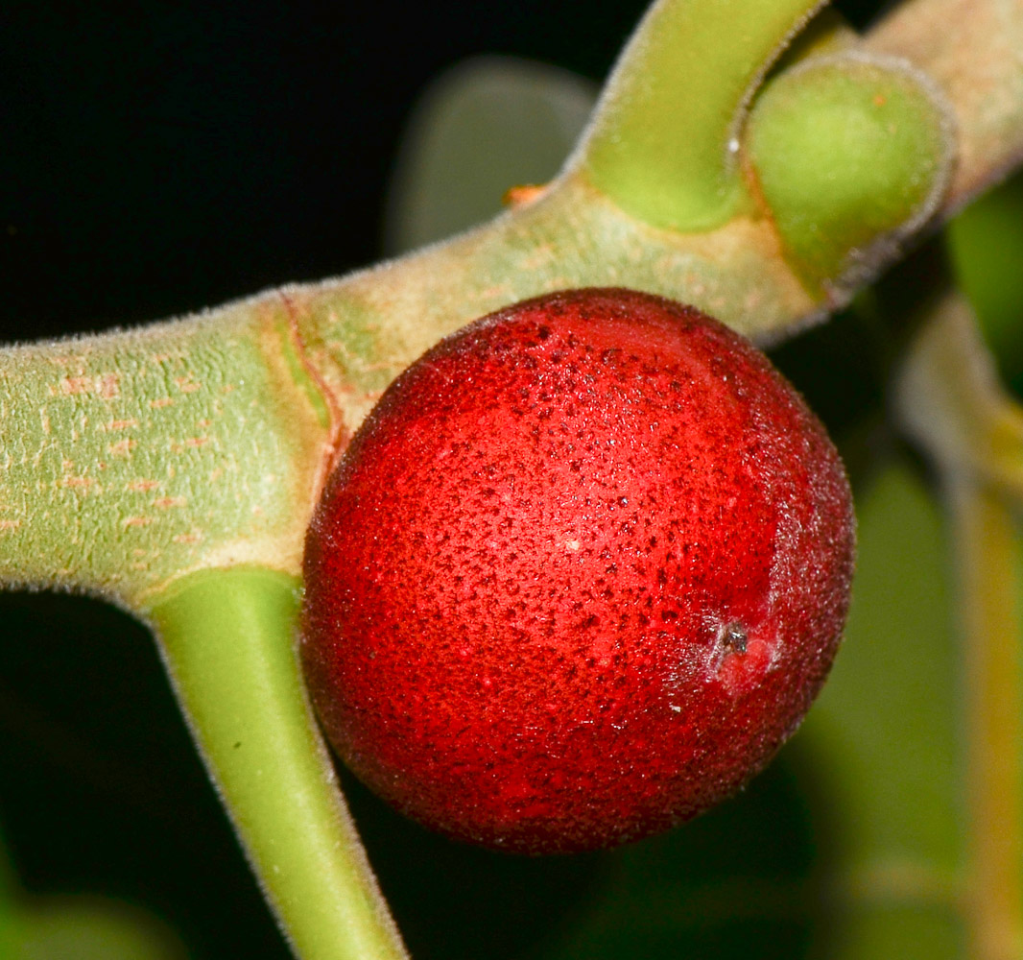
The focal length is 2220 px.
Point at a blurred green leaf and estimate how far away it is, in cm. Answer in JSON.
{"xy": [481, 144], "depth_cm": 9.8}
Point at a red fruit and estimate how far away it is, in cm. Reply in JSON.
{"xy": [576, 576], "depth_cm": 5.3}
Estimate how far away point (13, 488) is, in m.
0.054
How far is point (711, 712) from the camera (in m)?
0.055
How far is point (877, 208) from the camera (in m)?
0.060
